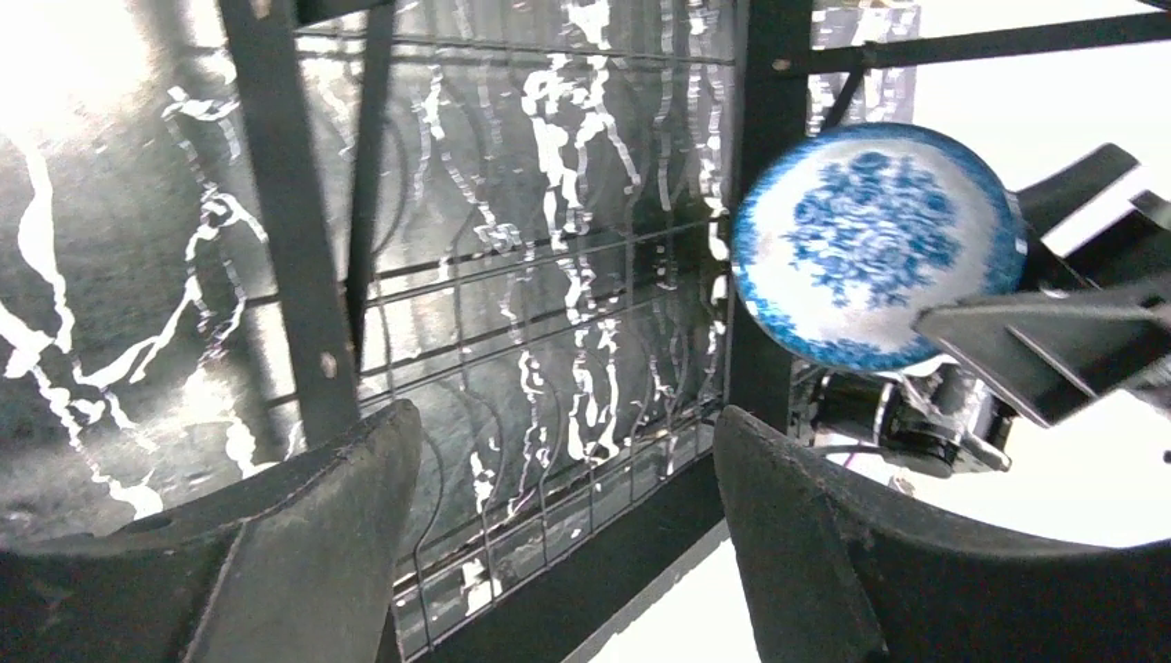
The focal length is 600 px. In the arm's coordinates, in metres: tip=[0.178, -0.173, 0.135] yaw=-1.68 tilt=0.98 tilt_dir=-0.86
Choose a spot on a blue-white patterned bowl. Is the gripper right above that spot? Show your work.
Blue-white patterned bowl: pixel (880, 231)
Where the gripper would land: (364, 339)
Offset right in the image ≈ 0.196 m
Offset up in the image ≈ 0.038 m
Image right, in the arm's axes = (cos(yaw), sin(yaw)) = (cos(-1.68), sin(-1.68)) = (-0.109, -0.994)
Image up, in the arm's axes = (-sin(yaw), cos(yaw)) = (0.994, -0.109)
Move = offset right × image right + offset up × image up = 0.196 × (-0.109, -0.994) + 0.038 × (0.994, -0.109) = (0.016, -0.199) m
New position = tip + move = (0.178, -0.173) + (0.016, -0.199) = (0.194, -0.372) m
Distance to move = √(0.016² + (-0.199)²) = 0.200 m
Lined up (within 0.02 m)? 0.200 ≥ 0.02, so no
